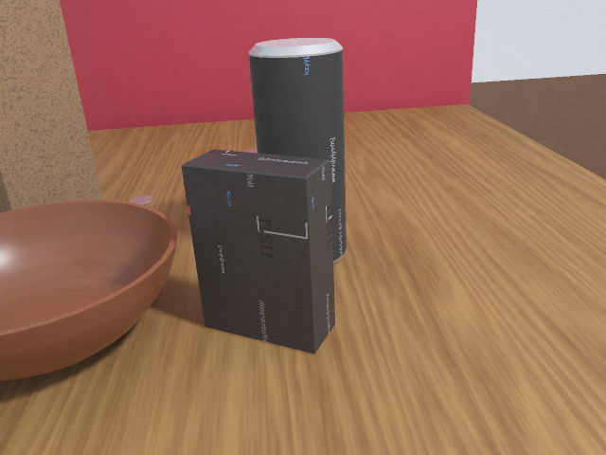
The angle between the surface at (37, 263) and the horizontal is 46°.
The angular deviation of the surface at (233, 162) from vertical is 90°.
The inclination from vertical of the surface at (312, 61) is 0°.
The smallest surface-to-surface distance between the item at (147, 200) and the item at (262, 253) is 19cm.
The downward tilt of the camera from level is 24°.
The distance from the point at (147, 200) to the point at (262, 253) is 24cm.
